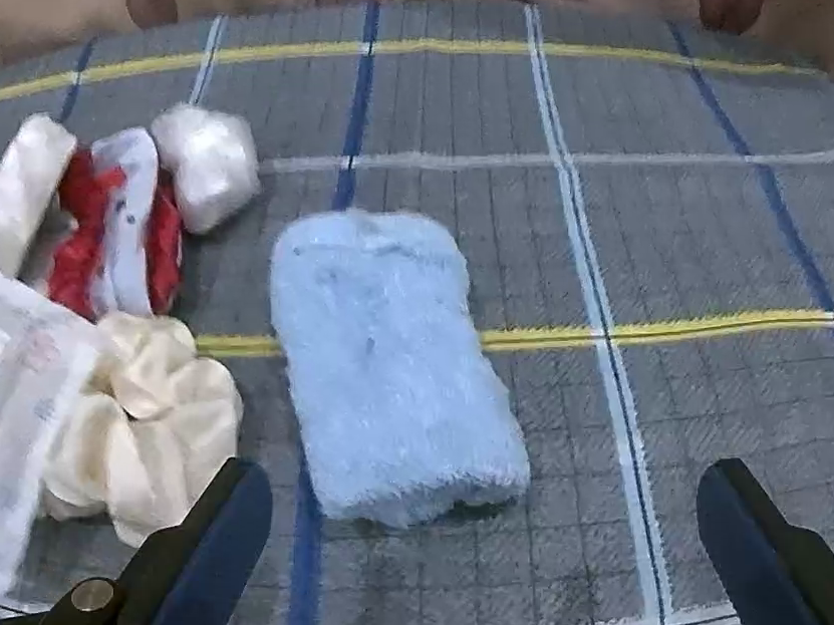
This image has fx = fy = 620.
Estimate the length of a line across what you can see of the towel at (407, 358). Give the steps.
Physical size: about 5.8 cm
Edges: (290, 388), (478, 341)
Apparent size = sqrt((478 - 290)^2 + (388 - 341)^2) = 194 px
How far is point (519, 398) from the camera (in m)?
0.212
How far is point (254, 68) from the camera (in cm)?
34.5
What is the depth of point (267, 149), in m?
0.301
